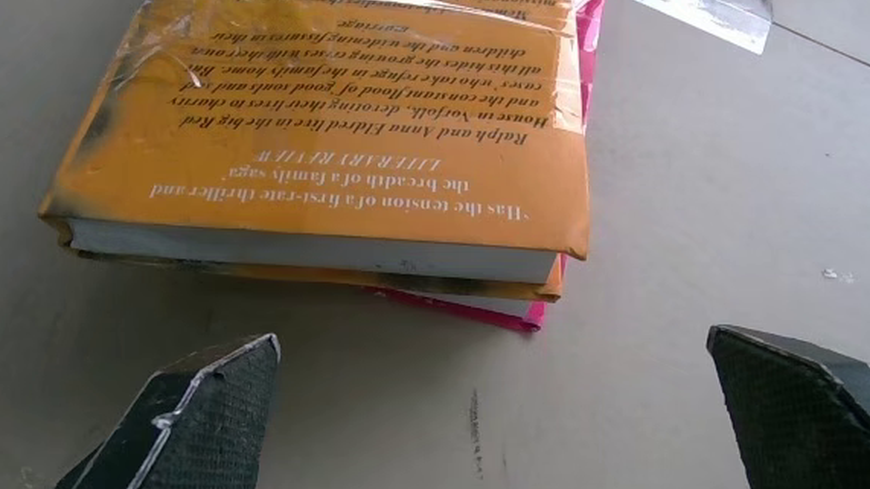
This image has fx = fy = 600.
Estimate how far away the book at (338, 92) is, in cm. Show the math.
True size ~ 12.5 cm
Opposite edges: (105, 75), (583, 111)
Apparent size = sqrt((583 - 105)**2 + (111 - 75)**2) = 479 px
Distance from the camera = focal length * true size / apparent size = 600 * 12.5 / 479 = 15.7 cm
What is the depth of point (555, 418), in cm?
16.5
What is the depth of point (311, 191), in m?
0.14
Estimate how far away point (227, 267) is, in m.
0.15
